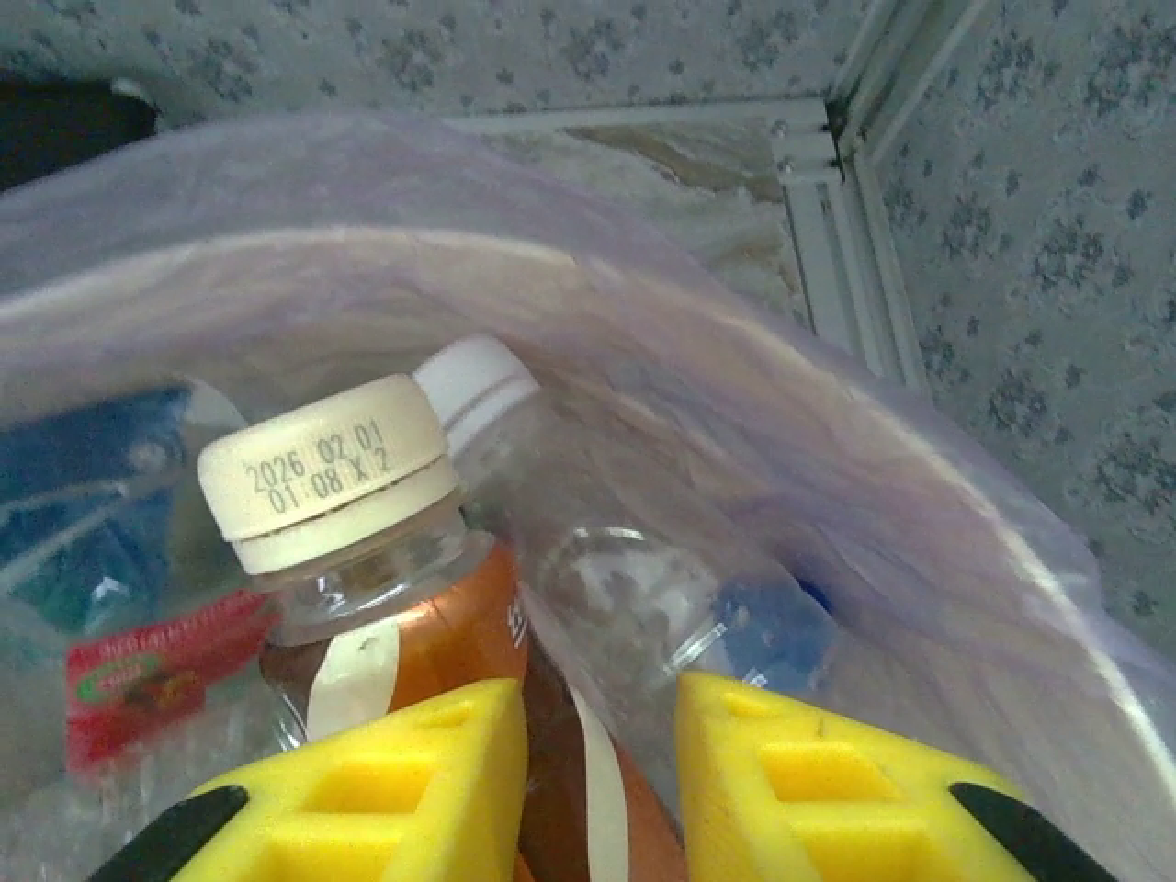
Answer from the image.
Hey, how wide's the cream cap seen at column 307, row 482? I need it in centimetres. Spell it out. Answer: Two centimetres.
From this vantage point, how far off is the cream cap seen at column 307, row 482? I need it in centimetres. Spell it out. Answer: Nine centimetres.
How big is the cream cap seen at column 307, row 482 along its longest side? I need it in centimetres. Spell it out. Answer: Three centimetres.
